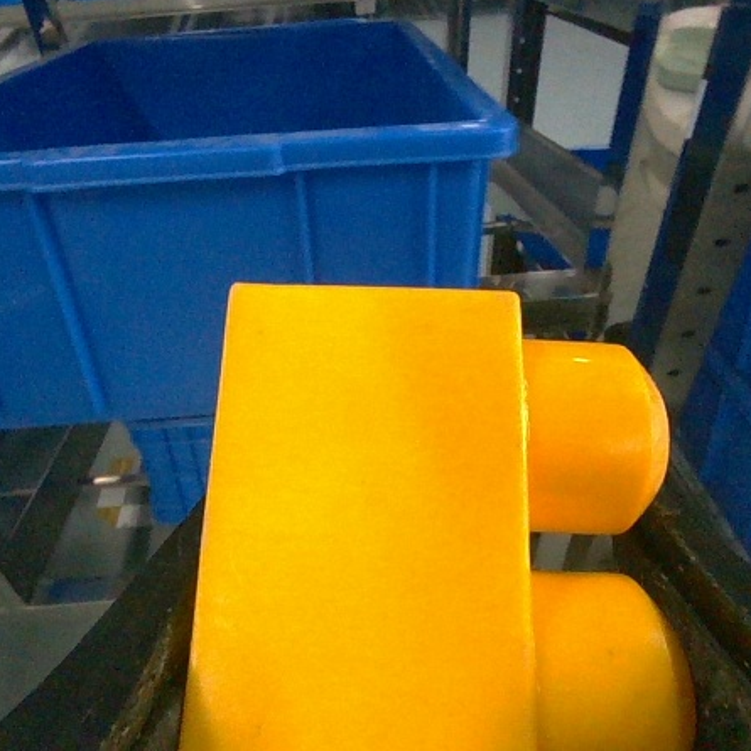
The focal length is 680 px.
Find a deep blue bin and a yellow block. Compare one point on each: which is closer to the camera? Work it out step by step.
Deep blue bin: pixel (171, 194), depth ~ 32.1 cm
Yellow block: pixel (373, 532), depth ~ 7.2 cm
Compare the depths: 7.2 < 32.1
Closer to the camera: yellow block
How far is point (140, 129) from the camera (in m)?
0.741
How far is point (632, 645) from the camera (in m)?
0.073
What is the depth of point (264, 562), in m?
0.071
